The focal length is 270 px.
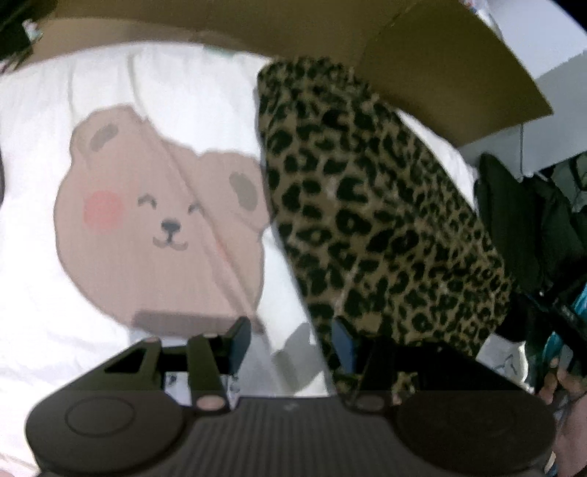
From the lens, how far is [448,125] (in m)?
0.387

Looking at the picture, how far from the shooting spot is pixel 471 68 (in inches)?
10.26

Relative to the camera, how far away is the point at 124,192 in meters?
0.179

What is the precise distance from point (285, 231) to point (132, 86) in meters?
0.222

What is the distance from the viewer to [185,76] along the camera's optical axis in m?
0.231

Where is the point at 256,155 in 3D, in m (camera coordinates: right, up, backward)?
(-0.030, 0.091, -0.234)

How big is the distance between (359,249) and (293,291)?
6.5 cm

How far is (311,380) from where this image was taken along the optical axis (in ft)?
0.714

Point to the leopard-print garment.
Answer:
(371,220)

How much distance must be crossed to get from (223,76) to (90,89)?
0.149 m

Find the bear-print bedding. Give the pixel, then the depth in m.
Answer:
(158, 206), 0.191 m

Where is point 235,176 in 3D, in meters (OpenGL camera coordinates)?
(-0.046, 0.068, -0.223)

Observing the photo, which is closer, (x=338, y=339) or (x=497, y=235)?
(x=338, y=339)

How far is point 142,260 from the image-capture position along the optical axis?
180mm

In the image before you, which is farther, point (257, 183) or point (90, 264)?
point (257, 183)

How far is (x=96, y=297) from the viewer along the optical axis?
161mm

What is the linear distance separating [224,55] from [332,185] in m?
0.221

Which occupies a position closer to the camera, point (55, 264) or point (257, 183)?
point (55, 264)

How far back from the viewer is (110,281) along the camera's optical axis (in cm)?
16.7
